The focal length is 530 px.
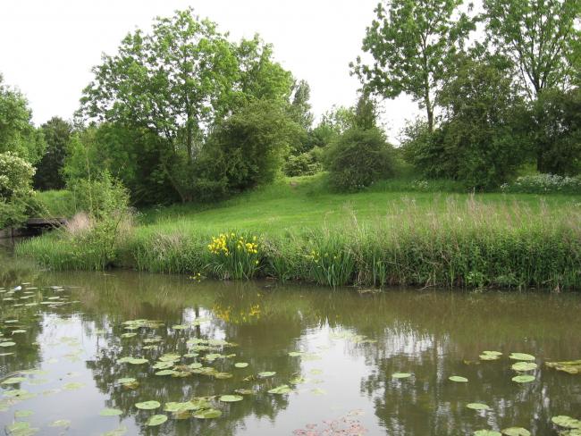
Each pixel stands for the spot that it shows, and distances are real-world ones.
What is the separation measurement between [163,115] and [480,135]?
1766 cm

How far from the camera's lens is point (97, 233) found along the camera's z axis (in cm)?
1655

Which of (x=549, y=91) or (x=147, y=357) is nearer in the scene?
(x=147, y=357)

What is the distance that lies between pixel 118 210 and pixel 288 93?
23671 mm

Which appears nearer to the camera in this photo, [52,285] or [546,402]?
[546,402]

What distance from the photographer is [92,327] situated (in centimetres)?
923

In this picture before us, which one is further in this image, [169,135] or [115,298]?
[169,135]

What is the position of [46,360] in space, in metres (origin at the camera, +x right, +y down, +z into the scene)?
(-3.38, 1.98, 7.34)

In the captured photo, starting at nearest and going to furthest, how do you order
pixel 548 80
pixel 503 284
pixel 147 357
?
pixel 147 357 → pixel 503 284 → pixel 548 80

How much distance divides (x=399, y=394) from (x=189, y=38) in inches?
1139

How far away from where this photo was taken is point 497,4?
2902cm

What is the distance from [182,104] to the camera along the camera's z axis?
31.0m

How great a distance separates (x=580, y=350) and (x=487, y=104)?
18.8 meters

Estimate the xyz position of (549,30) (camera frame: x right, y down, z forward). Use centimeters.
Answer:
(1362, -986, 2784)

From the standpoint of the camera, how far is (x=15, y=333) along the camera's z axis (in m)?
8.80

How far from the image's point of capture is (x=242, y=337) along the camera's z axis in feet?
27.6

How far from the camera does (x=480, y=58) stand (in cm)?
2944

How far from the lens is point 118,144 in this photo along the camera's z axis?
30938 mm

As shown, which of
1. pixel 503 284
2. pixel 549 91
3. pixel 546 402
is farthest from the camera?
pixel 549 91

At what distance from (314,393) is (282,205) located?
68.3 ft

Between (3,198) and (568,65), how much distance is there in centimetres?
3120

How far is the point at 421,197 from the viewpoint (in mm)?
23484

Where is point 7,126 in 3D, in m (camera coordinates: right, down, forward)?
(-21.29, -6.90, 39.81)
